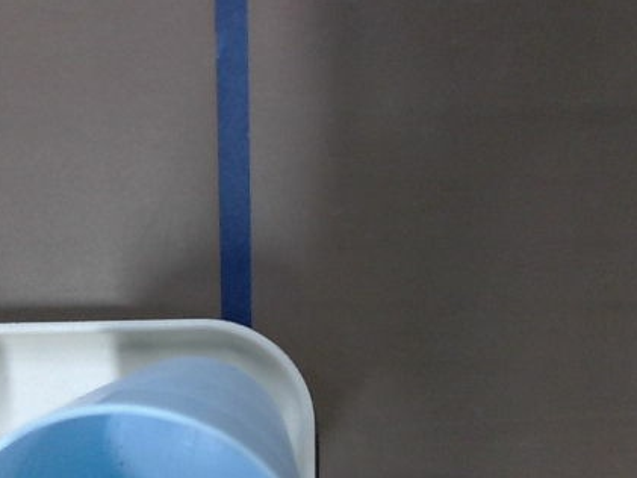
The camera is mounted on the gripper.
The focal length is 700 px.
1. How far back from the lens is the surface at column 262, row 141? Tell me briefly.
Maybe 22 cm.
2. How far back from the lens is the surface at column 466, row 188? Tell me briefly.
Maybe 23 cm.
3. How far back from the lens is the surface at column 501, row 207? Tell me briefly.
Maybe 23 cm.
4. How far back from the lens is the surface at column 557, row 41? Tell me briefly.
Maybe 23 cm.
